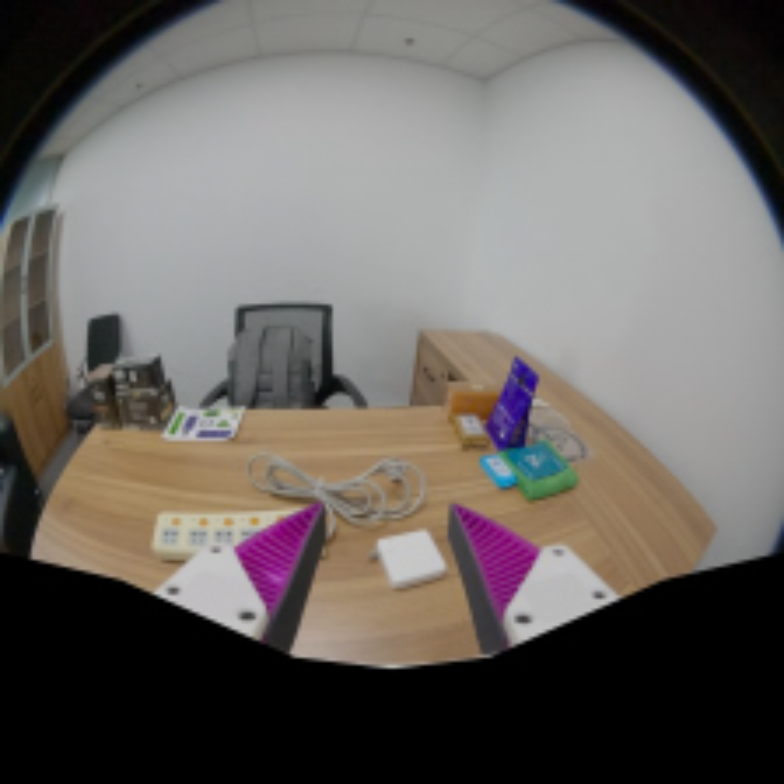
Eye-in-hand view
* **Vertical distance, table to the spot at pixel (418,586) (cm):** 0.0
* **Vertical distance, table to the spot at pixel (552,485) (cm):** 2.3
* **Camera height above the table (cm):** 38.8
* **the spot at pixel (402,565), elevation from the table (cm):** 2.5
